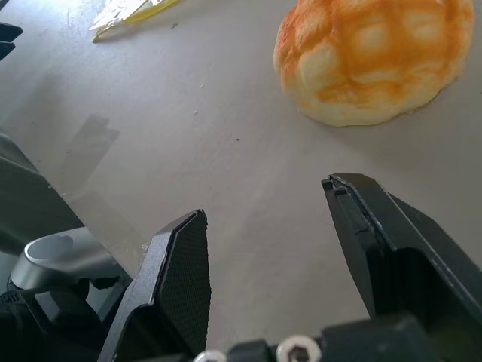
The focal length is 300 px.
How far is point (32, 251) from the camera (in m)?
0.394
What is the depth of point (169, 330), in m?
0.065
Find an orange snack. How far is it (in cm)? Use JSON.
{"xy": [374, 56], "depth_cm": 11.5}
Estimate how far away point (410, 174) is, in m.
0.131
